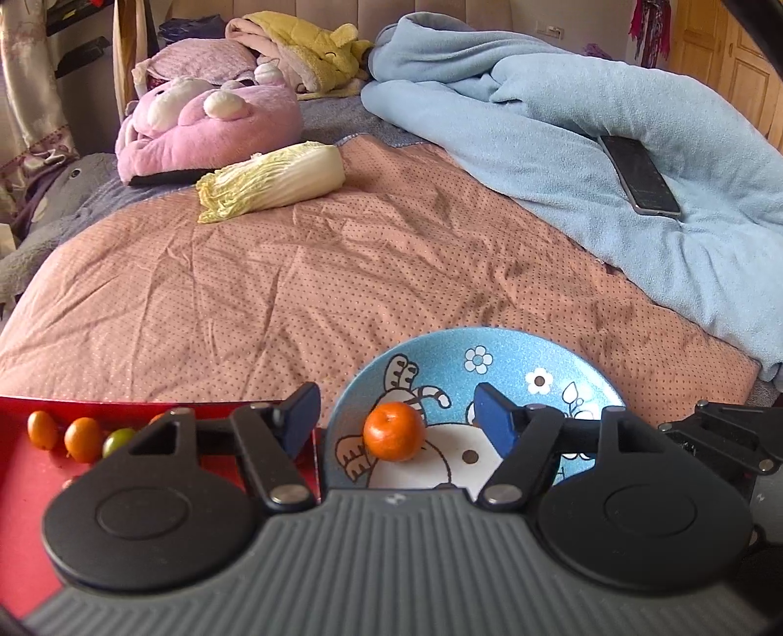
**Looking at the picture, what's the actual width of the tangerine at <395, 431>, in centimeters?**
4

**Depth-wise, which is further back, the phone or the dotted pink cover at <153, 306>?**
phone

